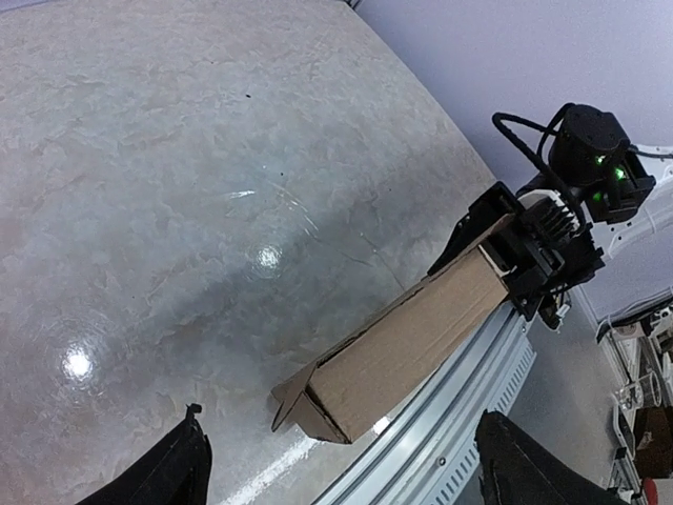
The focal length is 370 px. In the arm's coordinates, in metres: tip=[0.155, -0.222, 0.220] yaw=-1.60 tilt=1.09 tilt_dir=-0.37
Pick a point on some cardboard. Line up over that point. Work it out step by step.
Cardboard: at (355, 383)
Going straight down, the gripper lands at: (195, 439)
Gap right in the picture ~ 0.069 m
Gap up in the picture ~ 0.036 m
Picture right, in the arm's axes = (cos(yaw), sin(yaw)) = (cos(-1.60), sin(-1.60)) = (-0.029, -1.000)
Picture up, in the arm's axes = (-sin(yaw), cos(yaw)) = (1.000, -0.029)
Move = gap right * picture right + gap up * picture up = 0.069 * (-0.029, -1.000) + 0.036 * (1.000, -0.029) = (0.034, -0.070) m
New position = tip + move = (0.155, -0.222) + (0.034, -0.070) = (0.189, -0.292) m
Length of the move = sqrt(0.034**2 + (-0.070)**2) = 0.078 m
Lined up to begin with (within 0.02 m)? 0.078 >= 0.02, so no
